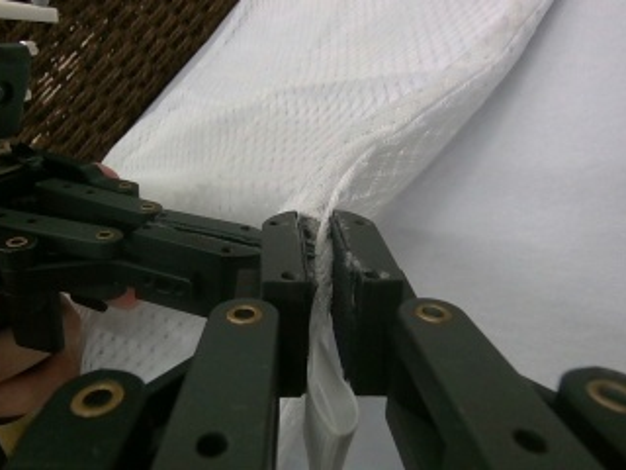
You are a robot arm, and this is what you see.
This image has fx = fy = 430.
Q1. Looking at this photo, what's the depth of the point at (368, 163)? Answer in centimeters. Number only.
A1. 13.4

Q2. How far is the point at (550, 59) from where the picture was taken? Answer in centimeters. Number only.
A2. 15.9

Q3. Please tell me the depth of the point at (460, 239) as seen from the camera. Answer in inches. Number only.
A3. 5.3

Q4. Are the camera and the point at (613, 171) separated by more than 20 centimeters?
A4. nope

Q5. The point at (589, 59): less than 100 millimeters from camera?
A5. nope

